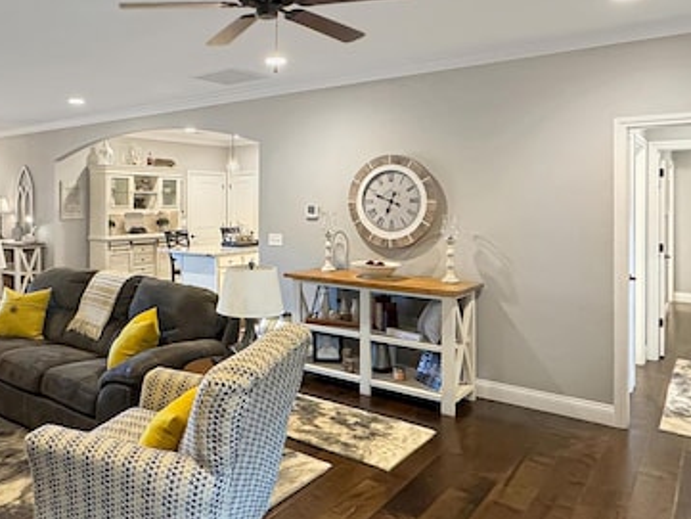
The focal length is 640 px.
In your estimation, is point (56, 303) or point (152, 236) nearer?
point (56, 303)

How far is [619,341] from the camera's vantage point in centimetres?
473

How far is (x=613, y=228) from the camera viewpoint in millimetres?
4747

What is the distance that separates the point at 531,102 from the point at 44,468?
13.9 feet

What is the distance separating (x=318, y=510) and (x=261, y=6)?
7.88 ft

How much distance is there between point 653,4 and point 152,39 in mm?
3144

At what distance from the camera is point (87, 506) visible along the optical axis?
2.08 m

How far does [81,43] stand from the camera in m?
4.52

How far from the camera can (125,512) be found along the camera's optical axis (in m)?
2.02

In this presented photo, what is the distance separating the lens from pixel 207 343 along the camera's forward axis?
3.88m

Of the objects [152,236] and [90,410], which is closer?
[90,410]

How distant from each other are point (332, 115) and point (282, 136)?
574 mm

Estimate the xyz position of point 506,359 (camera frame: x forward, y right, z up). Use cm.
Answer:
(519, 123, -80)

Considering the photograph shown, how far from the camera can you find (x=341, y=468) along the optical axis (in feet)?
12.0

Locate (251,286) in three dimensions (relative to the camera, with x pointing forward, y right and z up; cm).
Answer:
(351, -53, -15)

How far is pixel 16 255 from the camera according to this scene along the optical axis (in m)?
8.69

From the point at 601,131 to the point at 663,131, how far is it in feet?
6.46

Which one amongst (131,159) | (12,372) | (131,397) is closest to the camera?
(131,397)

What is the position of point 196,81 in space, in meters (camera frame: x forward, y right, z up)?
(6.01, -1.43, 1.66)

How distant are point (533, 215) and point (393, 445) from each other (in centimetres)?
209

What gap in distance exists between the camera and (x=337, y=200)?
594 centimetres

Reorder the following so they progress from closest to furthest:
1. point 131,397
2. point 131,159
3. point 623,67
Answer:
point 131,397, point 623,67, point 131,159

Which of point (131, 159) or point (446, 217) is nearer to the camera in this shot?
point (446, 217)
